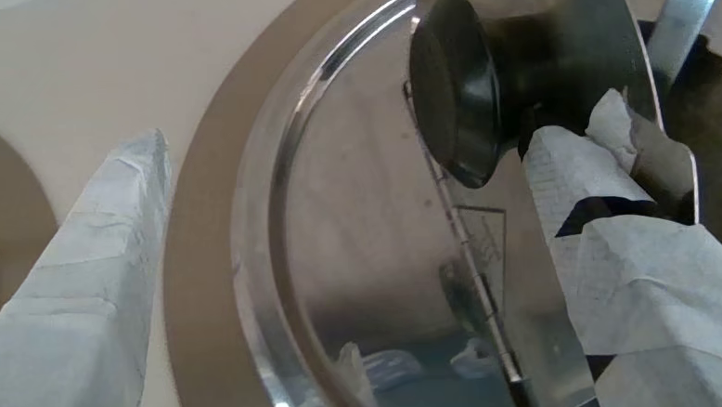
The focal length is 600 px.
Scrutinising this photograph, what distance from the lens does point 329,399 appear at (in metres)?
0.197

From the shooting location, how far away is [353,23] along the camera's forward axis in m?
0.254

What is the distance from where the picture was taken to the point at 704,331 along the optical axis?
7.4 cm

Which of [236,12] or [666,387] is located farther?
[236,12]

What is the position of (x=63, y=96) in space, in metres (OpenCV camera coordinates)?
(-0.141, -0.051, 0.267)

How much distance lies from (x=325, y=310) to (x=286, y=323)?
0.015 meters

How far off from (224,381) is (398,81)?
135 mm

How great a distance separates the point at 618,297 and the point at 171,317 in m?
0.171

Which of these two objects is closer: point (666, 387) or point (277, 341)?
point (666, 387)

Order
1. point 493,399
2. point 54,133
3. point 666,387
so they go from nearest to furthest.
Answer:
point 666,387, point 493,399, point 54,133

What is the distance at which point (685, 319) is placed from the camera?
0.076m

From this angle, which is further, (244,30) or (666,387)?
(244,30)

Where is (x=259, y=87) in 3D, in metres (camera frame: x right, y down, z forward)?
(-0.044, -0.050, 0.253)

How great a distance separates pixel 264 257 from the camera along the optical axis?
22.2cm

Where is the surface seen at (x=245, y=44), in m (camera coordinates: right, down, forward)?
(-0.053, -0.073, 0.265)

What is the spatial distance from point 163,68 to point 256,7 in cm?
5.2

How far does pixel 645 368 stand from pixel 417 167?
6.15 inches

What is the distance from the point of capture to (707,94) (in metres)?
0.226

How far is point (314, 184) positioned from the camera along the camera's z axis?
23.5 centimetres

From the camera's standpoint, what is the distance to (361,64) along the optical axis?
9.98 inches

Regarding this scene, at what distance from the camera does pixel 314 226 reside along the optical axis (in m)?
0.228

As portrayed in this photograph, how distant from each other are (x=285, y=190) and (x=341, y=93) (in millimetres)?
49

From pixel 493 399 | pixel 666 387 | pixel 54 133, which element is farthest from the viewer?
pixel 54 133
